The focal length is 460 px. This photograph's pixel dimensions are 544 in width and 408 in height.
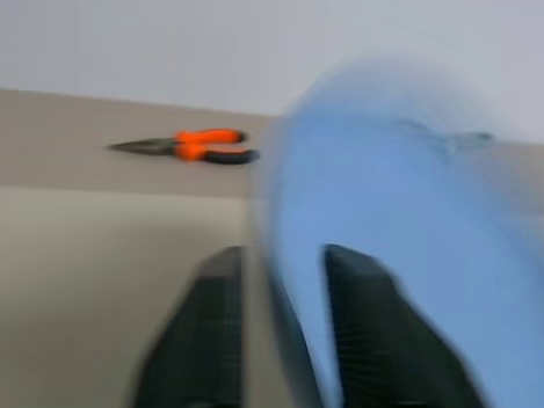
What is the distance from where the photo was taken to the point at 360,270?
8.4 cm

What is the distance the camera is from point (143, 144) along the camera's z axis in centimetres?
49.7

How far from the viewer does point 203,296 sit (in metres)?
0.08

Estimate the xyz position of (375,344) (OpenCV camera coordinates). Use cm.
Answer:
(1.5, 2.1, 6.8)

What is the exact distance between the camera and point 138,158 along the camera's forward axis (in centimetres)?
47.9

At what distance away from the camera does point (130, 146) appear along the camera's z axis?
1.603 ft

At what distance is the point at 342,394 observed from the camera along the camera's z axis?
0.08 meters

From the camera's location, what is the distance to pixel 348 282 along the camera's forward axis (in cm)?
8.1

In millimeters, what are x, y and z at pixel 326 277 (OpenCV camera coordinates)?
(11, 15, 94)

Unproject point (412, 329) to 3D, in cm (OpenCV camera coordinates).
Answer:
(2.2, 2.0, 7.2)

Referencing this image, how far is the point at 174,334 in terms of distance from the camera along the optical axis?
7.0 centimetres

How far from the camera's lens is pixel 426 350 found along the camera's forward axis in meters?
0.07
